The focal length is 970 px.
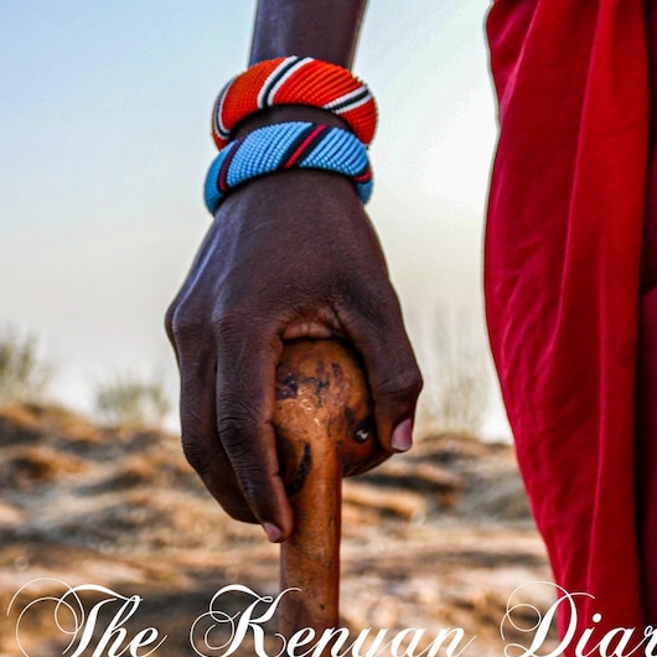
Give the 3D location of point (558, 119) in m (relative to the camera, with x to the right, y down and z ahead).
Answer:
(0.28, -0.25, 1.16)

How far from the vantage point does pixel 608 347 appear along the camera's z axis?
1.04 m

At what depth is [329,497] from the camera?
116 centimetres

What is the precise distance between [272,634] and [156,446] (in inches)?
186

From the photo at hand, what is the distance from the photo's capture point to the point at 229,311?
44.7 inches

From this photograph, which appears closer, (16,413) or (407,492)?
(407,492)

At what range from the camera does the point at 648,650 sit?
1.01 m

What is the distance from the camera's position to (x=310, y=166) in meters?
1.23

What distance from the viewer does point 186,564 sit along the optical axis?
3.79 m

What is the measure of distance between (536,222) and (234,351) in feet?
1.29

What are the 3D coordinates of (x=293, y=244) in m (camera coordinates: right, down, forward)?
(-0.04, -0.10, 1.17)

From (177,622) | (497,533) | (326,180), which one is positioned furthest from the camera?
(497,533)

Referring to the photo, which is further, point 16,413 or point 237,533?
point 16,413

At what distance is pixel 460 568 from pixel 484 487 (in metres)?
3.16

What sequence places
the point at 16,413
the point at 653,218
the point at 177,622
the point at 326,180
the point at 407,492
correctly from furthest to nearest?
the point at 16,413, the point at 407,492, the point at 177,622, the point at 326,180, the point at 653,218

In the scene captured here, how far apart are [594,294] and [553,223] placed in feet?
0.37

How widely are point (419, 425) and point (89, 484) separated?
3863mm

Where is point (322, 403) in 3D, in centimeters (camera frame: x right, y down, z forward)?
(-1, 9, 114)

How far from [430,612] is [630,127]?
7.27 feet

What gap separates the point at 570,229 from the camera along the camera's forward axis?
1.09m

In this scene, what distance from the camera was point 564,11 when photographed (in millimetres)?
1175

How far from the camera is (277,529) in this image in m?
1.13

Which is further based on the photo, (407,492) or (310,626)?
(407,492)
